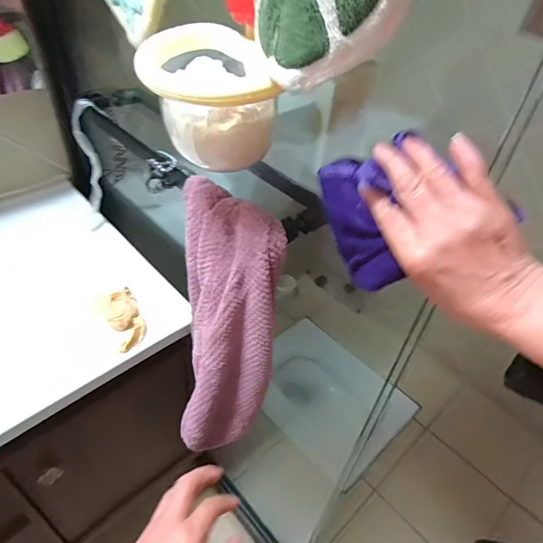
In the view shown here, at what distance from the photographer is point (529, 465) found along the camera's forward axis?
127.3 cm

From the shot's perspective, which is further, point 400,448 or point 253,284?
point 400,448

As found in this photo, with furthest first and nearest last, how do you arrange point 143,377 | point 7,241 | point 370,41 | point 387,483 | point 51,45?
1. point 387,483
2. point 143,377
3. point 7,241
4. point 51,45
5. point 370,41

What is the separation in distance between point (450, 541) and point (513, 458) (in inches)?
12.63

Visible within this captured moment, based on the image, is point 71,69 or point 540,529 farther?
point 540,529

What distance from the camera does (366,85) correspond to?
1.339m

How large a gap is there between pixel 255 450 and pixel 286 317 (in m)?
0.573

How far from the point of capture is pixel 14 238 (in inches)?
39.41

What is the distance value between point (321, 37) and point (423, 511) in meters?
1.368

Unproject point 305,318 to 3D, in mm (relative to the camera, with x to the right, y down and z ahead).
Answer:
(140, 194, 1751)

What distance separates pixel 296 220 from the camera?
0.485 metres

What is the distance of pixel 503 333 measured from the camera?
0.293m

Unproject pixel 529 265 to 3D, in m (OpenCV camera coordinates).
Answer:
(0.178, -0.004, 0.291)

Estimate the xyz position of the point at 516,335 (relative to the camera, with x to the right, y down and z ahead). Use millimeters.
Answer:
(168, 44, 288)

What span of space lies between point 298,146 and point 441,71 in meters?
0.451

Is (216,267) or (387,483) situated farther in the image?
(387,483)

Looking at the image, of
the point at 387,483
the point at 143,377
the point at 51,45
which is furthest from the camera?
the point at 387,483

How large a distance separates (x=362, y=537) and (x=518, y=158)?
117.9 centimetres

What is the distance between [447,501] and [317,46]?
1.396 m

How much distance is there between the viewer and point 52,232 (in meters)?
1.074

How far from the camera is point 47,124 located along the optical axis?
835 millimetres

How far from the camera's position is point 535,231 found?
1205mm

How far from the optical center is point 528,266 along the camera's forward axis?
0.954ft
